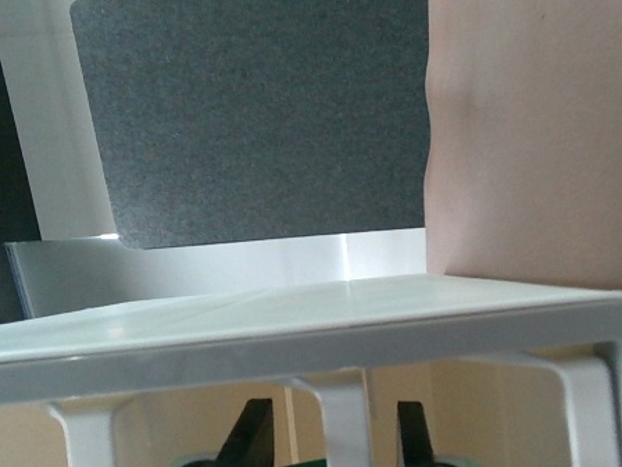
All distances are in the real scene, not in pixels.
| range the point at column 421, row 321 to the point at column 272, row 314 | 6 cm |
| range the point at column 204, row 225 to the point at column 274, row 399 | 265 cm |
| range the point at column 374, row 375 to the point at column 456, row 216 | 29 cm |
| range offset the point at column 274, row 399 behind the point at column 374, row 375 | 5 cm |
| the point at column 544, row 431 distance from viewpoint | 16 cm |
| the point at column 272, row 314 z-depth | 18 cm |
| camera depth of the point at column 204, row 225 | 279 cm |
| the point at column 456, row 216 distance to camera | 41 cm |
